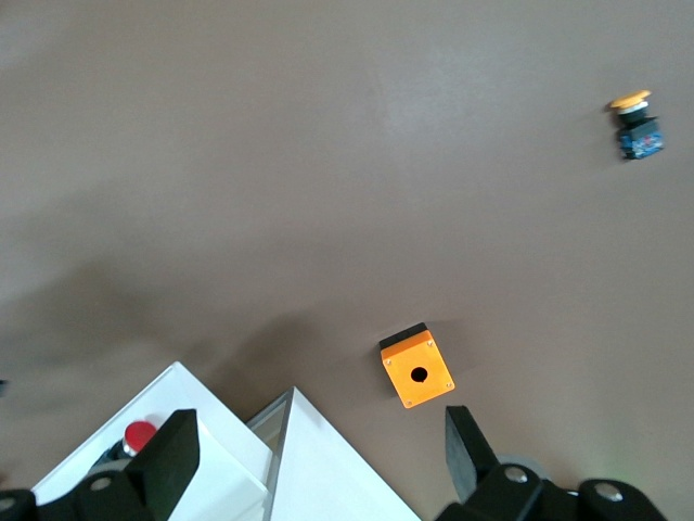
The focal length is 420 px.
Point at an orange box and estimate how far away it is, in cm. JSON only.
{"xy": [413, 360], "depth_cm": 54.1}
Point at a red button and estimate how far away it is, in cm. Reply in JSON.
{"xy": [141, 431], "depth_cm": 44.1}
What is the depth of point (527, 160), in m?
0.547
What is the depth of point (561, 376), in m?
0.615
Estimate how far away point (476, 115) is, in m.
0.535
